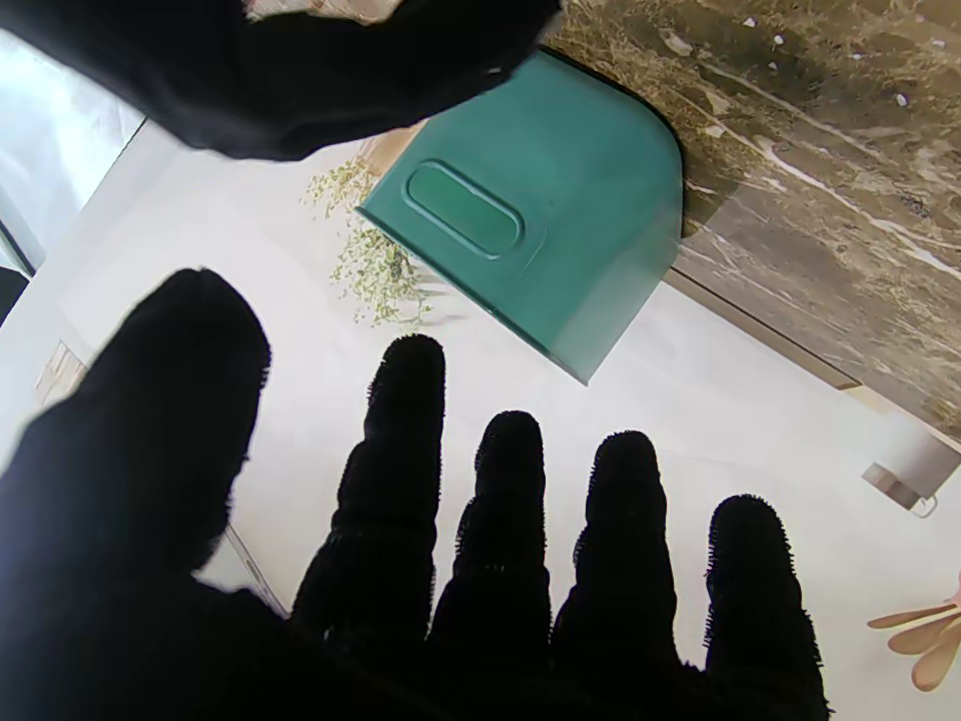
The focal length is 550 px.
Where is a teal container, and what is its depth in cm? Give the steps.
Position in the image: (527, 196)
Edges: (471, 297), (626, 94)
Span in the image = √((626 − 471)² + (297 − 94)²) = 255 px
Physical span ≈ 14.3 cm
Distance = focal length × physical span ÷ span in the image = 550 × 14.3 ÷ 255 = 30.8 cm
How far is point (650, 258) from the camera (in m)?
0.394
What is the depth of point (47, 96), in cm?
178.1
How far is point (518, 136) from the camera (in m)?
0.314
